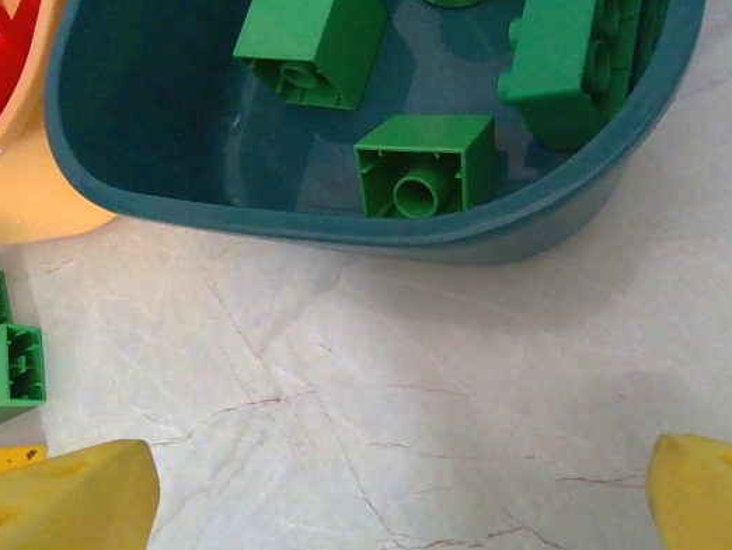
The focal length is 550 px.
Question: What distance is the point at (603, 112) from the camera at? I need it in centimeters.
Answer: 13.5cm

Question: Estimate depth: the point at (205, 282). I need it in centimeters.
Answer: 20.1cm

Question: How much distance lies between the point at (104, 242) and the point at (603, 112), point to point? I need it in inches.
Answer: 7.6in

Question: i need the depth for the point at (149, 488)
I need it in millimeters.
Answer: 95mm

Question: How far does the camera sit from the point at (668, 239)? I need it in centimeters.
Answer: 14.1cm

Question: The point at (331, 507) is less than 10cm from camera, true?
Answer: No

